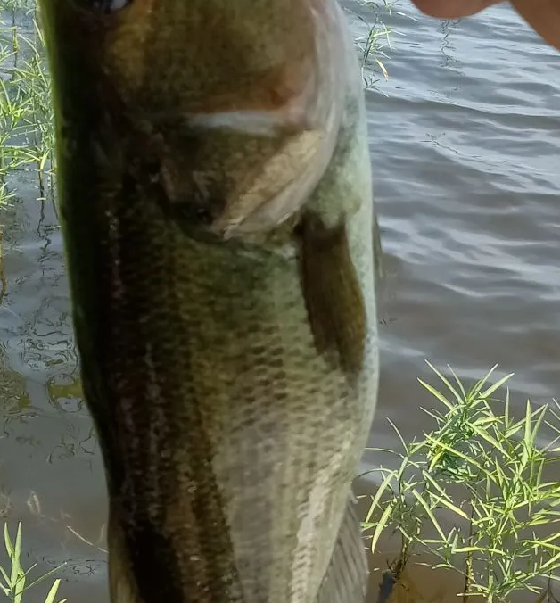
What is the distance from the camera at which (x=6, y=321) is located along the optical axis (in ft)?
20.2

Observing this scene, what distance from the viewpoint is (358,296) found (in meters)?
1.88

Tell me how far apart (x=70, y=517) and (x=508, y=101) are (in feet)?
20.5

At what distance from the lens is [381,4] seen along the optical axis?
11.8m

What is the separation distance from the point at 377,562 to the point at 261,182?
3.19 metres

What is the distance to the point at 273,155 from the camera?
1.77 m

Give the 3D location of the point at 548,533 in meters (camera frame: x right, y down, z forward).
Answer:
(1.14, 0.98, 4.83)

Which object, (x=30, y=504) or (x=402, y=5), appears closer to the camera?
(x=30, y=504)

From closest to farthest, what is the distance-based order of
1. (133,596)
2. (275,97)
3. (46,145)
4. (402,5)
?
(275,97) → (133,596) → (46,145) → (402,5)

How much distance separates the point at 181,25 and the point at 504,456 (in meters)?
2.80

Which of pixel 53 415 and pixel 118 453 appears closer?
pixel 118 453

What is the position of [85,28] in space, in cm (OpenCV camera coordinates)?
(-30, -42, 172)

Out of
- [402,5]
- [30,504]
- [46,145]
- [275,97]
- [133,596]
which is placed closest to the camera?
[275,97]

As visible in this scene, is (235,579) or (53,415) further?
(53,415)

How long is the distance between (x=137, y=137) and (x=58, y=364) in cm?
425

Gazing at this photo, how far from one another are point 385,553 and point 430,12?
125 inches

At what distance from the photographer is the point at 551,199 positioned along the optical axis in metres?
8.05

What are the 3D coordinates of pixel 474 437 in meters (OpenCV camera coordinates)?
(0.75, 0.51, 4.32)

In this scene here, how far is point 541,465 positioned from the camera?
4.17 metres

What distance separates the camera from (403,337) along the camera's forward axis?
21.1 ft

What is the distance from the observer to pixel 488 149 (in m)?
8.89

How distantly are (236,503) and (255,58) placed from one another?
765mm

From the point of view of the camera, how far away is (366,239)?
190cm
